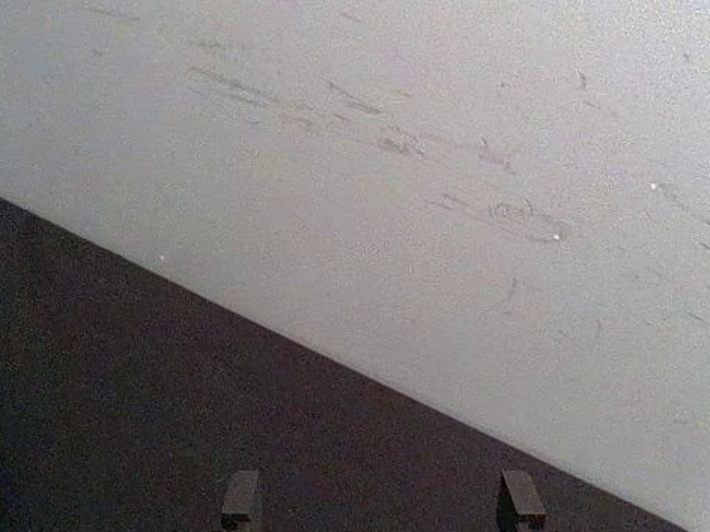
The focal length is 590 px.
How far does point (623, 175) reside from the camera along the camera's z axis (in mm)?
363

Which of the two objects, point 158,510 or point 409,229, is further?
point 409,229

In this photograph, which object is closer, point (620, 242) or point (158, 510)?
point (158, 510)

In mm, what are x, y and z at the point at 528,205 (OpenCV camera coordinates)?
(112, -39, 384)

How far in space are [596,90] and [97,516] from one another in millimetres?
352

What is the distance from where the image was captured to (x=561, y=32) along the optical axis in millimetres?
350

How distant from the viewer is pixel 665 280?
37.5 centimetres

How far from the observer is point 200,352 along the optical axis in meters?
0.397

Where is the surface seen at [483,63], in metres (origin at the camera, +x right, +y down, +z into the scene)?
(0.078, -0.122, 0.367)

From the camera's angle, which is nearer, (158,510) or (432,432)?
(158,510)

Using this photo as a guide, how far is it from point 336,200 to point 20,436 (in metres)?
0.240

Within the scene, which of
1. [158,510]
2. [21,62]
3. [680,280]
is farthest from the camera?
[21,62]

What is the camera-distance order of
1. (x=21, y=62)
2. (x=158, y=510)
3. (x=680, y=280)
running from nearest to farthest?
(x=158, y=510) → (x=680, y=280) → (x=21, y=62)

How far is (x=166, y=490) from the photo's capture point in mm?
291

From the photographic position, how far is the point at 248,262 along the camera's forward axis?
45.2cm

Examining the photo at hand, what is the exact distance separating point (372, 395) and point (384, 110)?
196 mm

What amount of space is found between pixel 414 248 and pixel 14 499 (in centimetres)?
27.5

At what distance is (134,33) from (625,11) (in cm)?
31.8

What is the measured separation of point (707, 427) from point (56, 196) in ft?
1.701

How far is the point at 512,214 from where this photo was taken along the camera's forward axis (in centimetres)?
38.9

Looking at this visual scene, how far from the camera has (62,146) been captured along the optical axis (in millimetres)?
467

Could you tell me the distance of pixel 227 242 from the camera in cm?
45.2

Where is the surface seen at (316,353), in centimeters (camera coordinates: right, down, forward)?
(-2.9, 6.6, 44.2)
